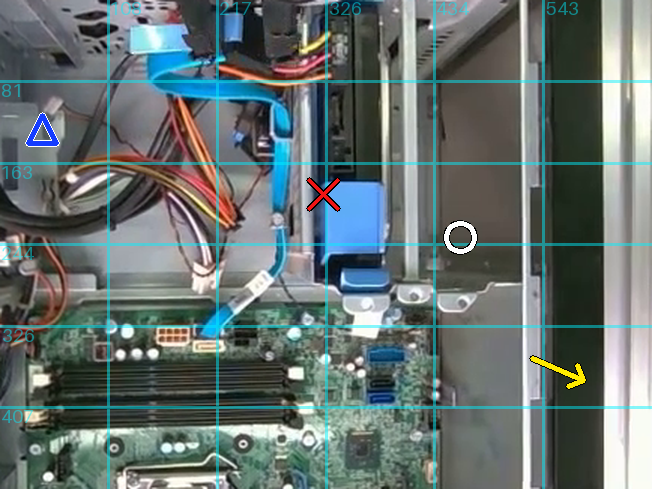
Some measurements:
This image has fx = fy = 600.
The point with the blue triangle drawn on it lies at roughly 29.7 cm from the camera.
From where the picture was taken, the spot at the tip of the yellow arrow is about 21.5 cm away.
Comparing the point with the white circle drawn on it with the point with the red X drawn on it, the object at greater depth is the point with the white circle drawn on it.
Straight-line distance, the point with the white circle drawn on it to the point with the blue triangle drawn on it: 23.4 cm.
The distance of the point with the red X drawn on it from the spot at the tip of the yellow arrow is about 11.4 cm.
